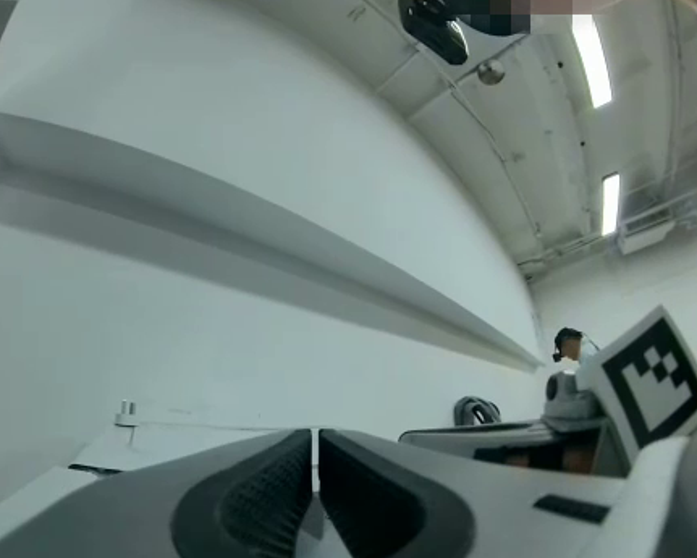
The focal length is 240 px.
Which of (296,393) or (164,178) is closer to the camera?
(164,178)

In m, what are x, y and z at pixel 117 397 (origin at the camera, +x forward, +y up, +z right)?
(0.287, -0.207, -0.410)

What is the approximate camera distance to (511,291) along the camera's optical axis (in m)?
2.42

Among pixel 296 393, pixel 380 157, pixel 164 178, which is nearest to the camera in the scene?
pixel 164 178

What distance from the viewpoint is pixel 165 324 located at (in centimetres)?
40.1

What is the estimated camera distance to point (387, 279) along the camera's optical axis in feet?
2.77

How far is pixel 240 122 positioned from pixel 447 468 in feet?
2.36

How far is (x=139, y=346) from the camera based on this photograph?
0.35m

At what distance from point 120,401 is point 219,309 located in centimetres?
28.0

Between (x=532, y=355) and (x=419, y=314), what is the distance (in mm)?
2613

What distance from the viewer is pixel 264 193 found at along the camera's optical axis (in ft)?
1.62

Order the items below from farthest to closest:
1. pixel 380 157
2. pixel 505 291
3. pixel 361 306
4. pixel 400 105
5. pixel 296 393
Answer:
pixel 505 291
pixel 400 105
pixel 380 157
pixel 361 306
pixel 296 393

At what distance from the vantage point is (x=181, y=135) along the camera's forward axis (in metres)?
0.40

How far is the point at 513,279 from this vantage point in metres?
2.84

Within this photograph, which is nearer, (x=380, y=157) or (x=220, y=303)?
(x=220, y=303)

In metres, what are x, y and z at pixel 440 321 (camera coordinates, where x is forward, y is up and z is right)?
(1.257, -0.214, 0.489)

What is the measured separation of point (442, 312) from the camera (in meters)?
1.16

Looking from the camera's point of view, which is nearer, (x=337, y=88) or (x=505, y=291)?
(x=337, y=88)

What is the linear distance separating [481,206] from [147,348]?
3318 mm

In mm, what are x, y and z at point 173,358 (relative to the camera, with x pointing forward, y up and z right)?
(389, -153, -343)

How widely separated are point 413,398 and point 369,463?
936mm

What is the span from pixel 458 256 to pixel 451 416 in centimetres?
82.5

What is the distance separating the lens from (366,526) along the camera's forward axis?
6.1cm
